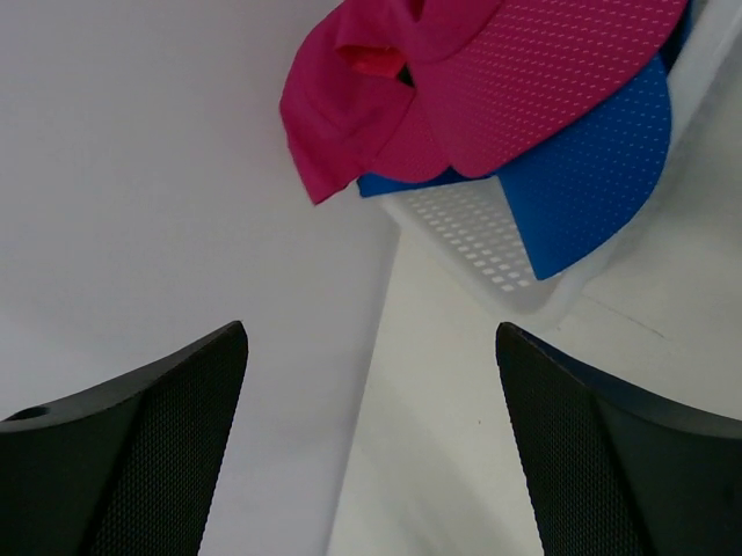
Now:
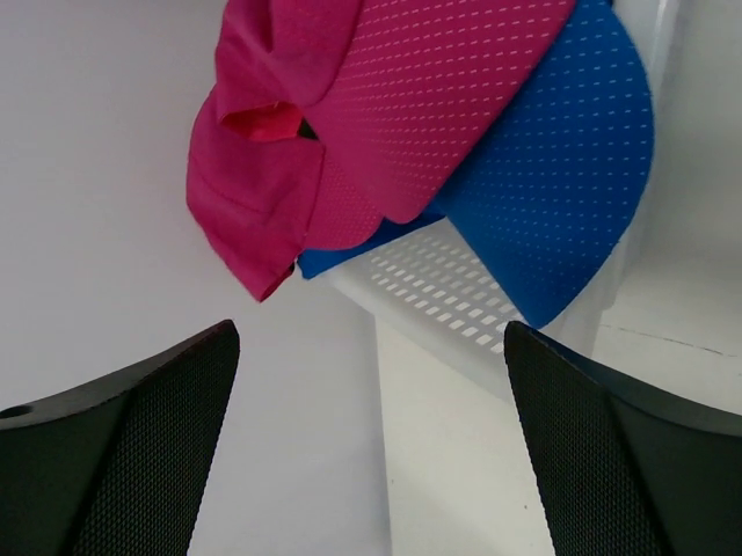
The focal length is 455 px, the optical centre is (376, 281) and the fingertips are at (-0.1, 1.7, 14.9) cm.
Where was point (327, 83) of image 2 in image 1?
[446, 55]
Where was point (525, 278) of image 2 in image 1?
[545, 243]
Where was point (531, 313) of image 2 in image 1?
[540, 269]
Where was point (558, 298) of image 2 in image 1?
[563, 260]
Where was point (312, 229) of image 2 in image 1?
[380, 158]
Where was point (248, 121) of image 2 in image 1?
[356, 53]
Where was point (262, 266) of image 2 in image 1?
[327, 177]
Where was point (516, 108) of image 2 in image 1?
[581, 122]
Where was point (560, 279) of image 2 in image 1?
[569, 248]
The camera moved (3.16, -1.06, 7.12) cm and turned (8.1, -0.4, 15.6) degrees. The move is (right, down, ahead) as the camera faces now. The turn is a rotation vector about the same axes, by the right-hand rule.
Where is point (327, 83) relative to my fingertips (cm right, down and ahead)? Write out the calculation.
Match in image 1: (446, 55)
Lens distortion: small
Corrected for the turn = (446, 55) rotated by (-8.1, 0.4, -15.6) degrees = (394, 120)
Parallax in x = 394 - 327 = 67 px
Pixels from centre = 394 - 376 = 18 px
Depth = (focal length · move right - pixels from centre · move ahead) / parallax = (455 · 3.16 - 18 · 7.12) / 67 = (1437.8 - 128.16) / 67 = 1309.64 / 67 = 19.5 cm
Right of the camera = (x - centre x) · depth / focal length = (327 - 376) · 19.5 / 455 = -2.1 cm
Down from the camera = (y - centre y) · depth / focal length = (83 - 281) · 19.5 / 455 = -8.5 cm
From the fingertips = (right, down, depth) - fingertips = (-2.1, -8.5, 19.5) - (-0.1, 1.7, 14.9) = (-2.0, -10.2, 4.6) cm
If I closed now, would that point be between the fingertips? no
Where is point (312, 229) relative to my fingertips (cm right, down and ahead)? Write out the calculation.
Match in image 1: (380, 158)
Lens distortion: small
Corrected for the turn = (380, 158) rotated by (-8.1, 0.4, -15.6) degrees = (359, 227)
Parallax in x = 359 - 312 = 47 px
Pixels from centre = 359 - 376 = -17 px
Depth = (focal length · move right - pixels from centre · move ahead) / parallax = (455 · 3.16 - (-17) · 7.12) / 47 = (1437.8 - (-121.04)) / 47 = 1558.84 / 47 = 33.2 cm
Right of the camera = (x - centre x) · depth / focal length = (312 - 376) · 33.2 / 455 = -4.7 cm
Down from the camera = (y - centre y) · depth / focal length = (229 - 281) · 33.2 / 455 = -3.8 cm
From the fingertips = (right, down, depth) - fingertips = (-4.7, -3.8, 33.2) - (-0.1, 1.7, 14.9) = (-4.6, -5.5, 18.3) cm
If I closed now, would that point be between the fingertips? no
